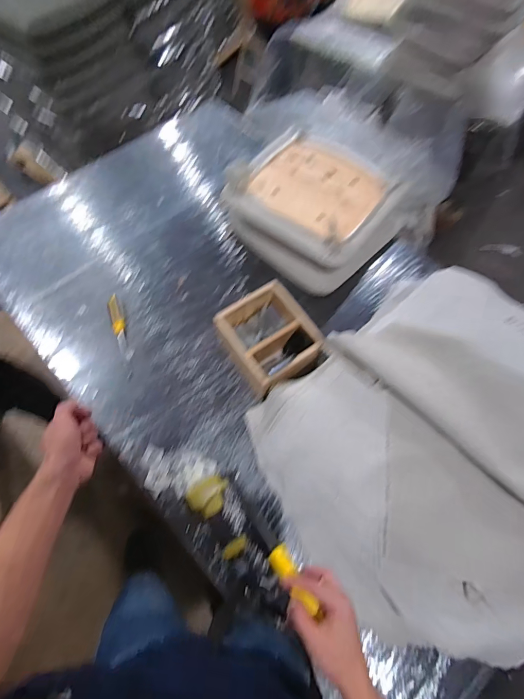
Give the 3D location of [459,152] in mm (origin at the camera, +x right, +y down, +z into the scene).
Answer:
(960, -960, 1743)

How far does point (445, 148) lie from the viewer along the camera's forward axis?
178.2cm

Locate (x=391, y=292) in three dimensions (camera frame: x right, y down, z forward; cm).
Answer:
(34.9, -15.4, 96.2)

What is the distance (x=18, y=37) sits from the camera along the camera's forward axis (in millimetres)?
1187

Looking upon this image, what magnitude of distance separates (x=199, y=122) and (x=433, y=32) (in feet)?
3.59

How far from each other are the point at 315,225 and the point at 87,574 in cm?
133.8

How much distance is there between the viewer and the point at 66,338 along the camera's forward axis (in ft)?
3.30

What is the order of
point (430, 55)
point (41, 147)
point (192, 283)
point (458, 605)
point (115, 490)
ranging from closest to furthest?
point (458, 605)
point (192, 283)
point (115, 490)
point (430, 55)
point (41, 147)

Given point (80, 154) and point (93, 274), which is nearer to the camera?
point (93, 274)

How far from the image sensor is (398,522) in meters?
0.67

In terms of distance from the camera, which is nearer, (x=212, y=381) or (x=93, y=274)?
(x=212, y=381)

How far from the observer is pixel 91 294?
3.458 feet

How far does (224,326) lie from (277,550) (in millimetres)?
523

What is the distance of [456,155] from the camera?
1.76 meters

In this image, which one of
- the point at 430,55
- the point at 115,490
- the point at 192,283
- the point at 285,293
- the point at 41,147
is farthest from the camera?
the point at 41,147

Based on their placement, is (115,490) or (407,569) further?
(115,490)

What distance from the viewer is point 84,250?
1.12 metres

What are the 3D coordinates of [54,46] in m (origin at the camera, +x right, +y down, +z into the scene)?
(-0.735, -1.072, 1.269)

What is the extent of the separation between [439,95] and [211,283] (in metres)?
1.52

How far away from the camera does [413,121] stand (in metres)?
1.79

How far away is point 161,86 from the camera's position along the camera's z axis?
1.73 metres

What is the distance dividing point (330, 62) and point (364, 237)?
1.48 m

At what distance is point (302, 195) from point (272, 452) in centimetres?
73.7
